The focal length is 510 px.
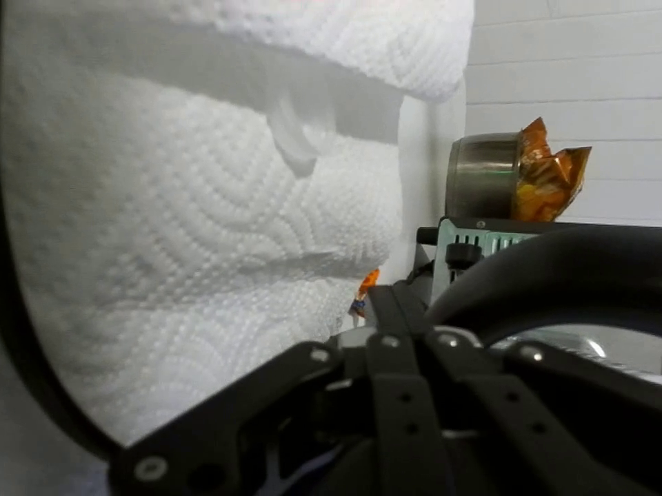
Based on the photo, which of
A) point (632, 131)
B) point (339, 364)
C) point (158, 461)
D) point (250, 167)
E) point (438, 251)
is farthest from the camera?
point (632, 131)

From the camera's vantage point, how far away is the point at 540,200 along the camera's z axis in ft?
1.838

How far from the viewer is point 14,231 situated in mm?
85

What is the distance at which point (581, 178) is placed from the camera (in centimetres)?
54.3

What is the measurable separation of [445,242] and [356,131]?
0.263 meters

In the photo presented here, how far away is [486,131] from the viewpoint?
3.945 ft

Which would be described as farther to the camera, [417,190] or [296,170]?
[417,190]

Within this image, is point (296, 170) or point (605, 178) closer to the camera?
point (296, 170)

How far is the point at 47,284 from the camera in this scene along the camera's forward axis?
0.298 ft

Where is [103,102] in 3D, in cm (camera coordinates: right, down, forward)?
(-4.4, -2.8, 9.5)

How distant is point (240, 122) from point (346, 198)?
63mm

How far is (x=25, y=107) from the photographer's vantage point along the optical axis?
0.084 metres

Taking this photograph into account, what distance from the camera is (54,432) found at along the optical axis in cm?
9.8

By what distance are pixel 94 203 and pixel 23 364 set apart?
3.4 centimetres

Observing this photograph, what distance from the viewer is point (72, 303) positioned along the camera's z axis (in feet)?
0.312

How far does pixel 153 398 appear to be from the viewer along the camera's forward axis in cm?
11.8

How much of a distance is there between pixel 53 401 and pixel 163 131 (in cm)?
6.0

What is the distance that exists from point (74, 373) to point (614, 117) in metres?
1.216

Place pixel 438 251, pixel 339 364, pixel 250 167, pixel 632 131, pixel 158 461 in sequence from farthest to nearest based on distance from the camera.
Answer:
pixel 632 131
pixel 438 251
pixel 250 167
pixel 339 364
pixel 158 461

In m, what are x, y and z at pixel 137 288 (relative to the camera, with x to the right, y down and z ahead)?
(-0.042, 0.009, 0.108)

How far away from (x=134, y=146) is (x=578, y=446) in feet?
0.317

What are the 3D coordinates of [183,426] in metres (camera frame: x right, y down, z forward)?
(-0.027, 0.033, 0.091)

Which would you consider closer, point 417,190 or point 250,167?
point 250,167
